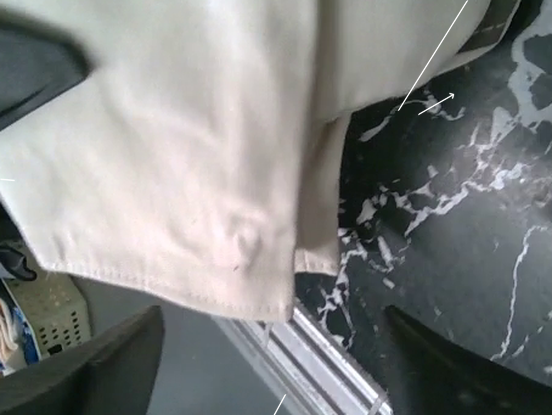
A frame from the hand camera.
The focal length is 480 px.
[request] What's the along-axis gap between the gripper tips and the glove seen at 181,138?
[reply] approx. 5.0 centimeters
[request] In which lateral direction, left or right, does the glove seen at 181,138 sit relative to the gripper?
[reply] left
